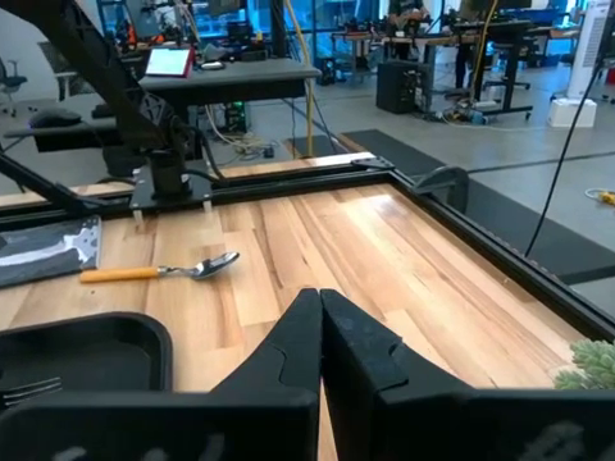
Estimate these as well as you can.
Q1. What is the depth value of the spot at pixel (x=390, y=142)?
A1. That's 12.7 ft.

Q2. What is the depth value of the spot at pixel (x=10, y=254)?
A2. That's 1.7 ft.

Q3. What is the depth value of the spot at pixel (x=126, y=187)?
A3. That's 2.3 ft.

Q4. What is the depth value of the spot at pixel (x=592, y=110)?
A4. That's 13.5 ft.

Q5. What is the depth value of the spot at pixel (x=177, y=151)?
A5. That's 2.0 ft.

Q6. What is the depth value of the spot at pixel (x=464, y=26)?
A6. That's 13.2 ft.

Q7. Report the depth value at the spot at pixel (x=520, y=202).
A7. Close to 8.6 ft.

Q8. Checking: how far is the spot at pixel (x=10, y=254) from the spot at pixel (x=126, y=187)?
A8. The distance is about 0.7 ft.

